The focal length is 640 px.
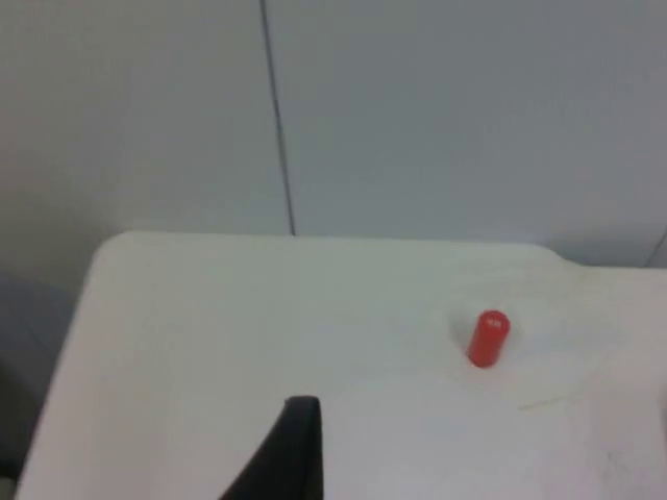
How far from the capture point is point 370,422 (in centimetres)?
59.3

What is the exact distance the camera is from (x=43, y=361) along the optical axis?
3.134 ft

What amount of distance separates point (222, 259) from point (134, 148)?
0.512 feet

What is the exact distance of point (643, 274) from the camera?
69.4 centimetres

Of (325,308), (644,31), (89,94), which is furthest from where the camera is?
(325,308)

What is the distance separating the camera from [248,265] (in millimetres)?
710

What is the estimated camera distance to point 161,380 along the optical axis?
2.045ft

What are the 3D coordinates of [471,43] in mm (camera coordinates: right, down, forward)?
(110, -179, 526)

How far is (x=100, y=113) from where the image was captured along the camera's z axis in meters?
0.595

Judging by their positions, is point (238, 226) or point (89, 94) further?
point (238, 226)

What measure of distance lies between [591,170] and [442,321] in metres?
0.208

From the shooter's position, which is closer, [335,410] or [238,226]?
[335,410]

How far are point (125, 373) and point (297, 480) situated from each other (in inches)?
22.68

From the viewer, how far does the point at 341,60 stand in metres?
0.544

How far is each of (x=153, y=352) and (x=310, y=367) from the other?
0.158 metres

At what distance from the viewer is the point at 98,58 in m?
0.549

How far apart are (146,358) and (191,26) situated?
318mm

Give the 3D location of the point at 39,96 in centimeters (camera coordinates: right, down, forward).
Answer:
(-27.0, -14.9, 58.3)

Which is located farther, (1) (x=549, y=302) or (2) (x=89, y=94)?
(1) (x=549, y=302)

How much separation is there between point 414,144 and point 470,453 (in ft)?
0.948

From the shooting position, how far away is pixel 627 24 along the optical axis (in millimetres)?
511

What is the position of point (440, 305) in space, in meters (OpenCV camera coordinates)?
(0.108, 0.047, 0.672)

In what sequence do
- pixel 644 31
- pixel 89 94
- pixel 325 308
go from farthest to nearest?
pixel 325 308, pixel 89 94, pixel 644 31
